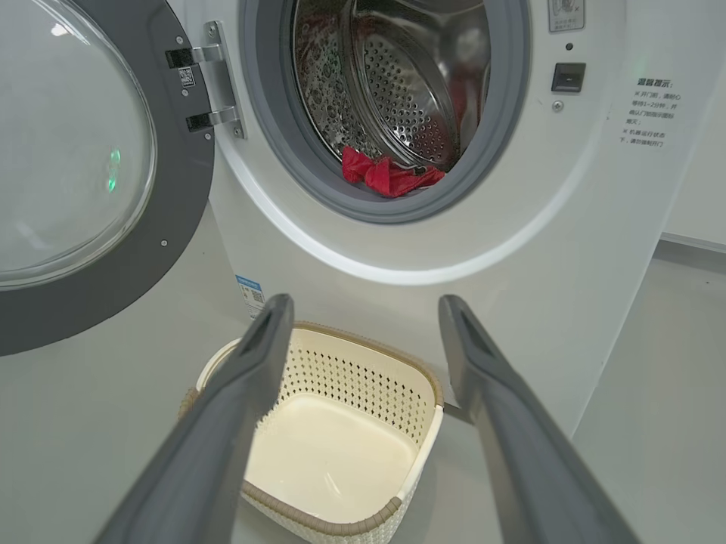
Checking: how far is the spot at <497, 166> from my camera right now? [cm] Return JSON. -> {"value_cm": 33.9}
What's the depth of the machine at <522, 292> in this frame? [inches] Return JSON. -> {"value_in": 14.6}
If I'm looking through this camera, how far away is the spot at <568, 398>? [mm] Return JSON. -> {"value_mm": 415}
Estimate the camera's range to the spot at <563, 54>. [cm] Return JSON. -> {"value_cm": 27.0}
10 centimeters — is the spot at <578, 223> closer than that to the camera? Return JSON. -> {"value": false}
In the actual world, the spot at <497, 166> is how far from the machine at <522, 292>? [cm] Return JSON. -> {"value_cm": 12.6}
